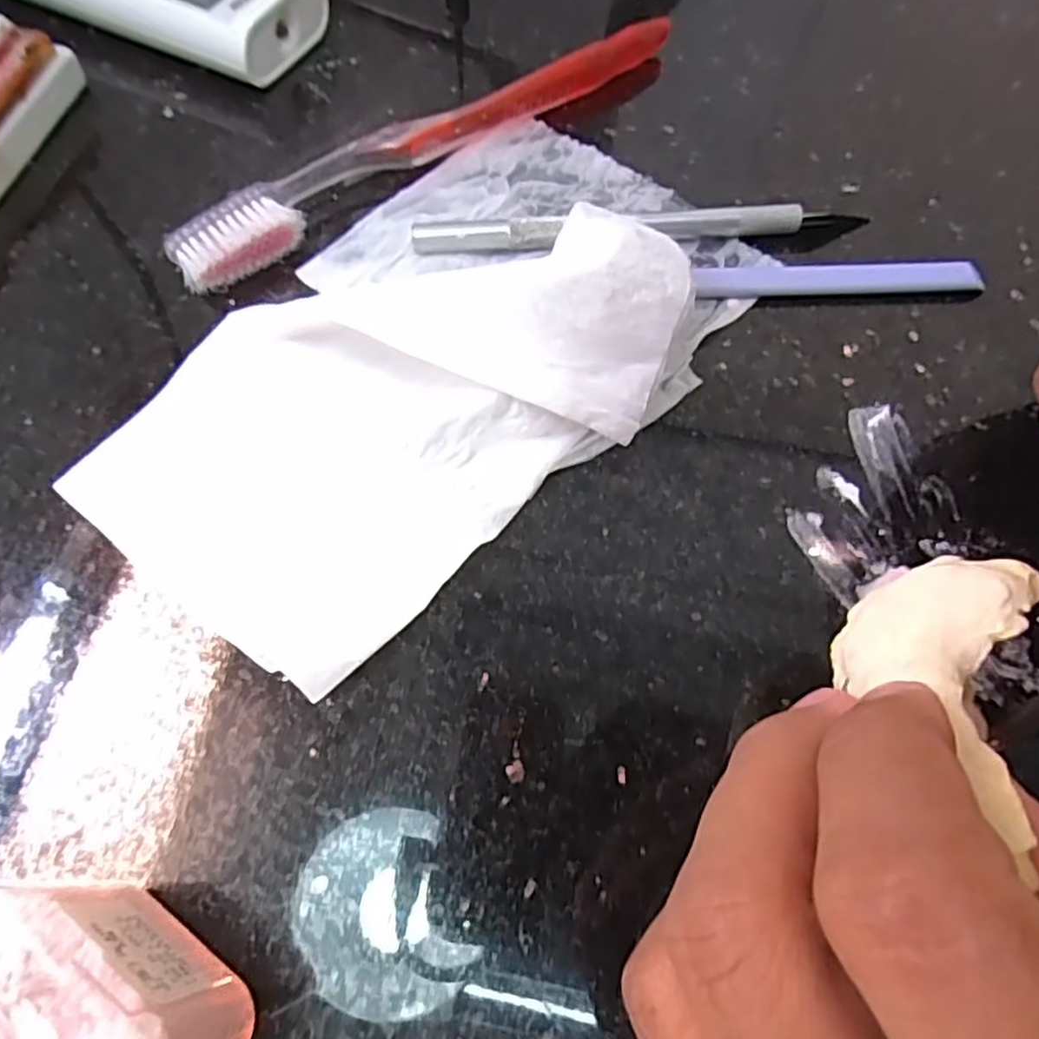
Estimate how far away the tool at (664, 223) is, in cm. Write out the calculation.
Opposite edges: (410, 244), (866, 218)
True size across the view: about 13.7 cm
Size in pixels = sqrt((866 - 410)^2 + (244 - 218)^2) = 457 px
Focal length: about 680 px
Distance = focal length * true size / size in pixels = 680 * 13.7 / 457 = 20.4 cm
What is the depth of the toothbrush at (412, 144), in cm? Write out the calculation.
Opposite edges: (175, 269), (670, 20)
True size across the view: about 17.7 cm
Size in pixels = sqrt((670 - 175)^2 + (269 - 20)^2) = 554 px
Distance = focal length * true size / size in pixels = 680 * 17.7 / 554 = 21.7 cm
